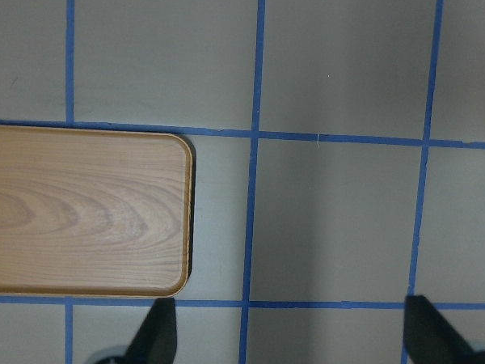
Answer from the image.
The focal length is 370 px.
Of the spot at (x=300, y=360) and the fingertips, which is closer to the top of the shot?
The fingertips

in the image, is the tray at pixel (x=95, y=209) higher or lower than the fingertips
Higher

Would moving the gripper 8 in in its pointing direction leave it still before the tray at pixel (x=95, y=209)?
Yes

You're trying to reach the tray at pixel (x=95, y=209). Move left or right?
left

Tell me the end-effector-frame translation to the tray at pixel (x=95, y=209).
Left: 9.1 in; down: 1.2 in; forward: 13.4 in

